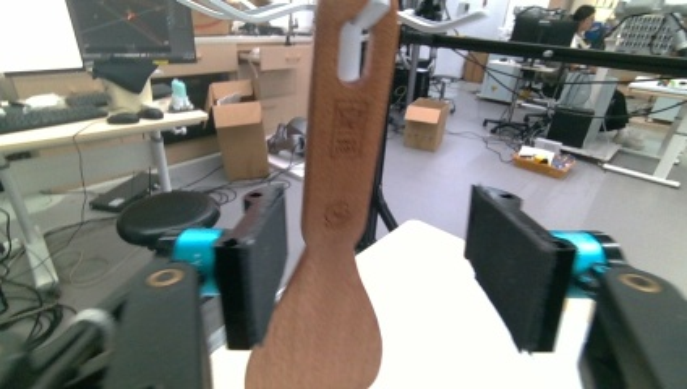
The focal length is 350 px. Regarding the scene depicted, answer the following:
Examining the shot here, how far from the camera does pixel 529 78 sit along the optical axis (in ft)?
11.98

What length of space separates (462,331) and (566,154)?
315.0cm

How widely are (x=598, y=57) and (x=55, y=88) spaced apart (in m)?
2.15

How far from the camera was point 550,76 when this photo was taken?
11.227 feet

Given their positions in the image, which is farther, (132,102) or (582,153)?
(582,153)

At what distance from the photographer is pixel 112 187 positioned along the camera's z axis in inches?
84.85

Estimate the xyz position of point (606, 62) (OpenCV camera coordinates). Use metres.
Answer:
(0.677, -0.340, 0.898)

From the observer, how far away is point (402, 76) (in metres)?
3.57

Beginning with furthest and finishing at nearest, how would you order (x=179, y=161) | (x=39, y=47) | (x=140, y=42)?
1. (x=179, y=161)
2. (x=140, y=42)
3. (x=39, y=47)

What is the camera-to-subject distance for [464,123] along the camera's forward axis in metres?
3.86

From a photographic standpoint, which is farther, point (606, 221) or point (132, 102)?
point (606, 221)

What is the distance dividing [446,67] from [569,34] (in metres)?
2.06

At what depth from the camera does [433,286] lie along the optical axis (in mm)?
609

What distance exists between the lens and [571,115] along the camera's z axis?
3048 mm

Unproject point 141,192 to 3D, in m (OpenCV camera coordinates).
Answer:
(-1.180, -0.014, 2.046)

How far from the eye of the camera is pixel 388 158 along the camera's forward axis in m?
2.85

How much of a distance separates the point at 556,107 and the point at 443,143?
1.02 meters

